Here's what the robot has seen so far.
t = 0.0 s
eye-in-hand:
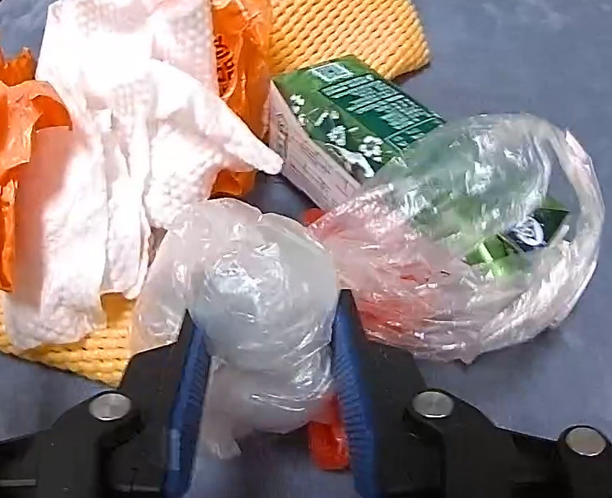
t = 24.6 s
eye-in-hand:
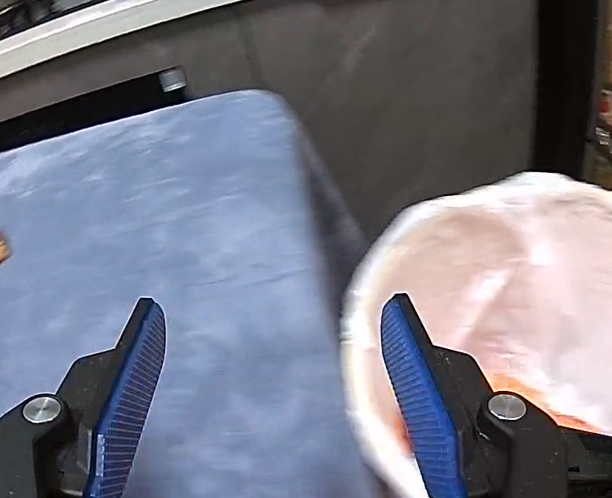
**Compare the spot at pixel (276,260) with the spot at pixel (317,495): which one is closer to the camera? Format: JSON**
{"value": "spot at pixel (317,495)"}

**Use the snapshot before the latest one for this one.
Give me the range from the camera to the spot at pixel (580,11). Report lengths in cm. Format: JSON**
{"value_cm": 29.3}

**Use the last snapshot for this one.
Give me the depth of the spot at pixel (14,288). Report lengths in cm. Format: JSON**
{"value_cm": 34.5}

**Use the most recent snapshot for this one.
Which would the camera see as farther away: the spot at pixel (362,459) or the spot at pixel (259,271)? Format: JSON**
{"value": "spot at pixel (259,271)"}

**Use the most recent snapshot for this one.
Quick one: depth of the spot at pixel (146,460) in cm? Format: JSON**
{"value_cm": 23.7}

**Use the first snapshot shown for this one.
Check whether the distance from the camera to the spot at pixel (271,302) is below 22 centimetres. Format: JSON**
{"value": true}

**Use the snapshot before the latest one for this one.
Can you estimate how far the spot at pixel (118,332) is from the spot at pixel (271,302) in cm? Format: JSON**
{"value_cm": 9.0}

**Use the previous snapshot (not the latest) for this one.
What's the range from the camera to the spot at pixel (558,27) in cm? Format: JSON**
{"value_cm": 28.2}

